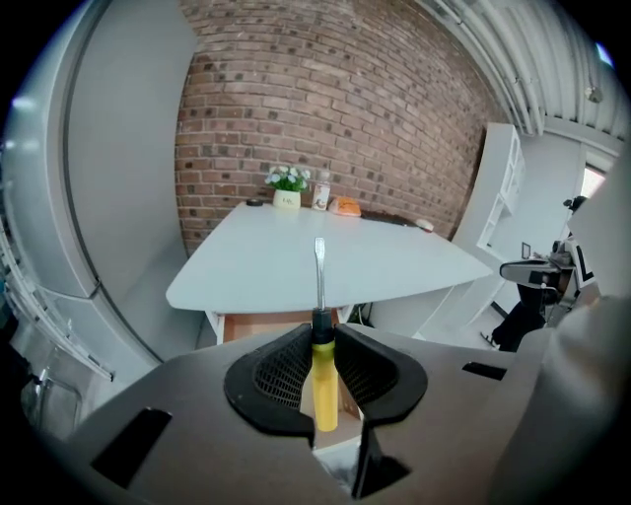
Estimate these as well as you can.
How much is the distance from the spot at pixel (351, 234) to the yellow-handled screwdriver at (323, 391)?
45.8 cm

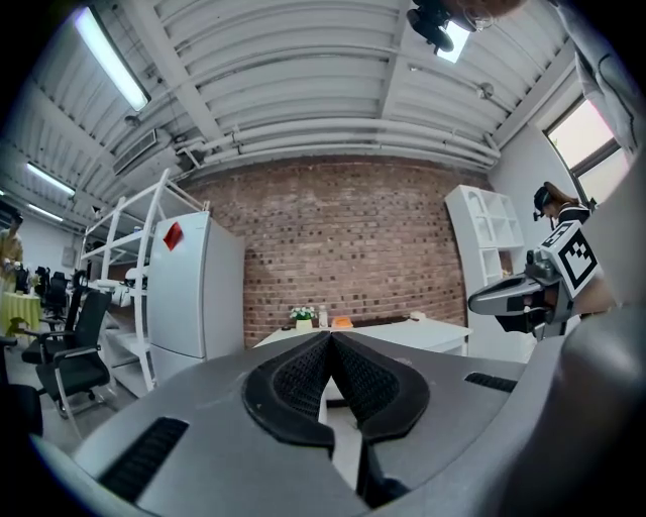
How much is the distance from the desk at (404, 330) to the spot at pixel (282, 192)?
159.3 cm

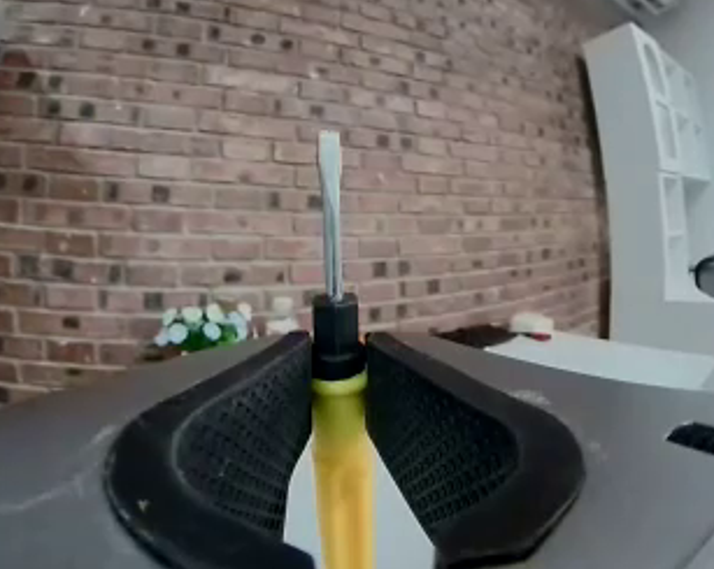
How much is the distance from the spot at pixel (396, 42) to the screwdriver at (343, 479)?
107.8 cm

